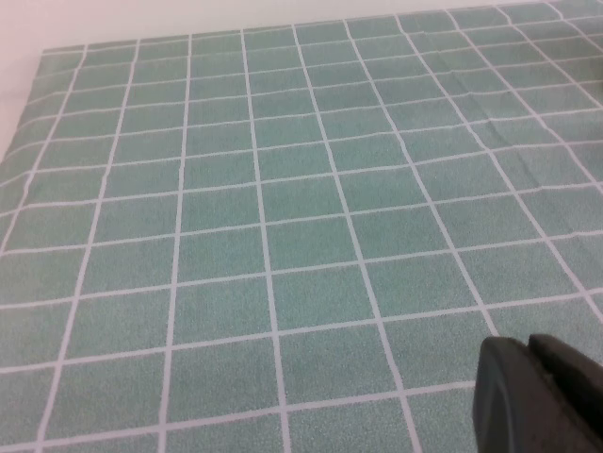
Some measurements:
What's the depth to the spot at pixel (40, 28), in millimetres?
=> Its depth is about 558 mm.
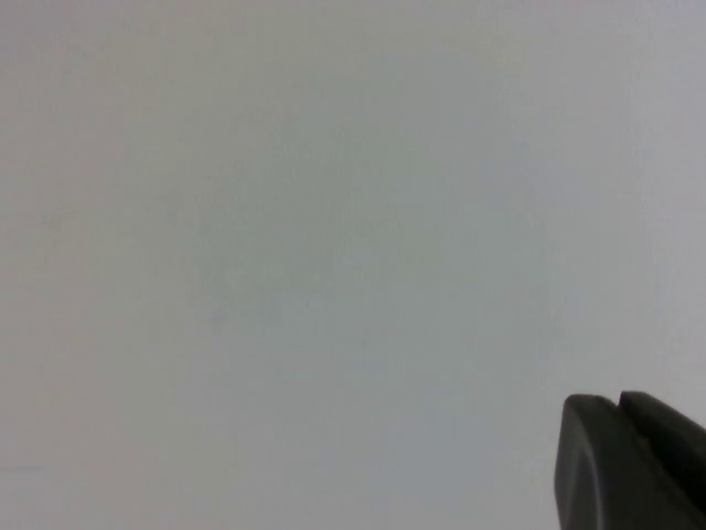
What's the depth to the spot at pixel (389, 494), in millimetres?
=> Its depth is about 556 mm.
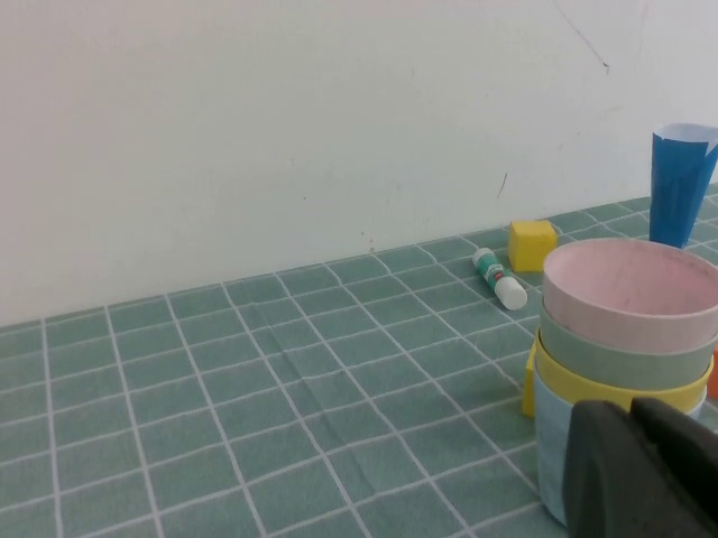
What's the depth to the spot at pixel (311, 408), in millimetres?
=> Its depth is about 459 mm.
